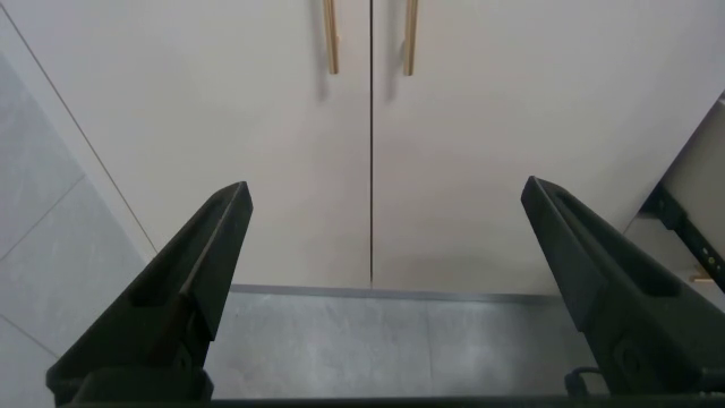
How far off is the closed cabinet doors located at (476, 135) from whoever took this picture? Tell me briefly.
0.442 meters or so.
Which lies at a shorter distance from the camera: the floor located at (374, 339) or the spot at pixel (274, 167)? Tell me briefly.
The spot at pixel (274, 167) is closer.
Tell me the distance from the viewpoint to the spot at pixel (162, 229). Tell me briefly.
Looks like 0.581 meters.
At what distance from the camera does the spot at pixel (338, 228) appear? Tell me briefly.
0.572 meters, roughly.
Give me the range from the camera to the spot at pixel (356, 116). Tell me briefly.
Maybe 0.428 meters.
How far does the camera sit from the spot at pixel (269, 196)? Tell me briefly.
Looks like 0.525 meters.
Would the spot at pixel (477, 125) be farther from the viewpoint than the spot at pixel (103, 185)?
no
